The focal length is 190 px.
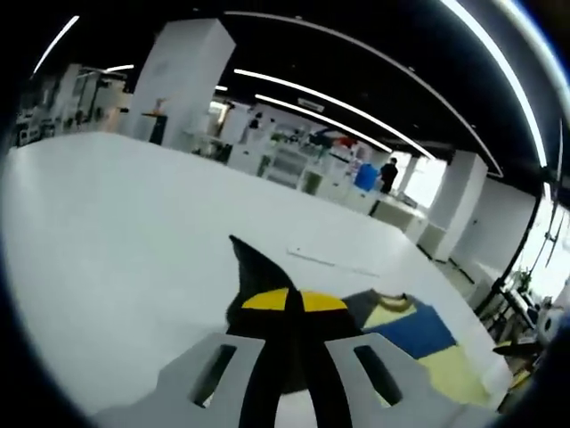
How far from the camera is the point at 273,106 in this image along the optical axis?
6.041 m

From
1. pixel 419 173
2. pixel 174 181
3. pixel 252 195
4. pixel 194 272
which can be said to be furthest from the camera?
pixel 419 173

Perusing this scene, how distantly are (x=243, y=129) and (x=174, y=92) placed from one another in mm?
1219

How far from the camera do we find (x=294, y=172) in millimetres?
2258

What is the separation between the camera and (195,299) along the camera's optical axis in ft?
0.744

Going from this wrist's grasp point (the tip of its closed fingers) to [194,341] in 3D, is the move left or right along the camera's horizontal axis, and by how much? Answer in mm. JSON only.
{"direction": "left", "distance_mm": 118}

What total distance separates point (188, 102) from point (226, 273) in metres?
2.850

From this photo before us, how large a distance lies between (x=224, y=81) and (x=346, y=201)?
5.497 m

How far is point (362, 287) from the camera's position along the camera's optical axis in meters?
0.401

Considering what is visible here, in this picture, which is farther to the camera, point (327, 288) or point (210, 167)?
point (210, 167)

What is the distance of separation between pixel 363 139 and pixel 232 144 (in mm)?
5868

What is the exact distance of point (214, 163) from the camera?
96.0 centimetres

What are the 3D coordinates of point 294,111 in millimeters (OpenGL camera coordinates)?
(53, 3508, -6107)

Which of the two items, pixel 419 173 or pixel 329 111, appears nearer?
pixel 419 173

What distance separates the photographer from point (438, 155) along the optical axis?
4389 mm

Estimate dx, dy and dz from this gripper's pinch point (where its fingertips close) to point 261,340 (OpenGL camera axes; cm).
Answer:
(-1.0, 0.0, 6.4)

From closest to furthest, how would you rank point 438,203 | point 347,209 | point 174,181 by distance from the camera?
point 174,181 < point 347,209 < point 438,203

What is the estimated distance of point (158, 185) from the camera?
1.598 feet

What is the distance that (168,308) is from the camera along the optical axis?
190mm

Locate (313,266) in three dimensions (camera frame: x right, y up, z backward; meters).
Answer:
(0.047, -0.130, -0.423)

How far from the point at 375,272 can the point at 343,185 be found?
196.2 centimetres

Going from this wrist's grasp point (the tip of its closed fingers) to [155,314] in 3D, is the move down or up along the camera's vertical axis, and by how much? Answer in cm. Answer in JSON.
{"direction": "down", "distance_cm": 8.6}

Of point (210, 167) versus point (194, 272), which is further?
point (210, 167)

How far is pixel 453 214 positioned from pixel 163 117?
5475 millimetres

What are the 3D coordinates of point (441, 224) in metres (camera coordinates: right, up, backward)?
(3.380, -0.332, -3.326)

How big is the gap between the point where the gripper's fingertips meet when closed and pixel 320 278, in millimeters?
287

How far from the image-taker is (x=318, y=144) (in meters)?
6.270
